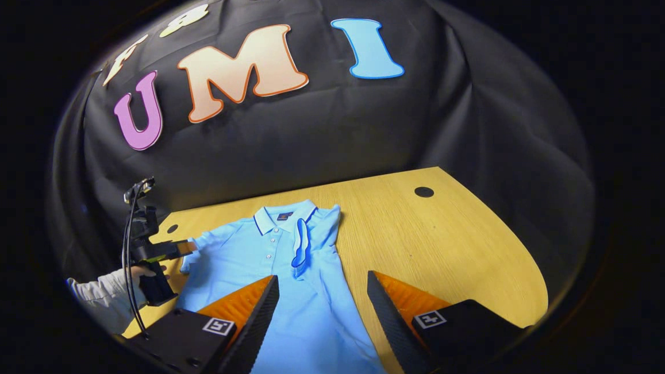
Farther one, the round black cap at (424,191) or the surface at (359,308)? the round black cap at (424,191)
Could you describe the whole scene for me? A light blue polo shirt lies on a wooden table in front of a black cloth backdrop decorated with large colourful letters. Two gripper jaws with orange parts reach in from the bottom, and a hand holding another black device is at the left.
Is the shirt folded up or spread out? It is spread out on the table.
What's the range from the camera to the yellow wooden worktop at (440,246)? 29.8 cm
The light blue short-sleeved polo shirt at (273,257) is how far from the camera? 33.5 cm
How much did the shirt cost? The photo doesn't show what the shirt cost, so I can't tell.
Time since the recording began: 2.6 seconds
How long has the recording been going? 2.6 seconds
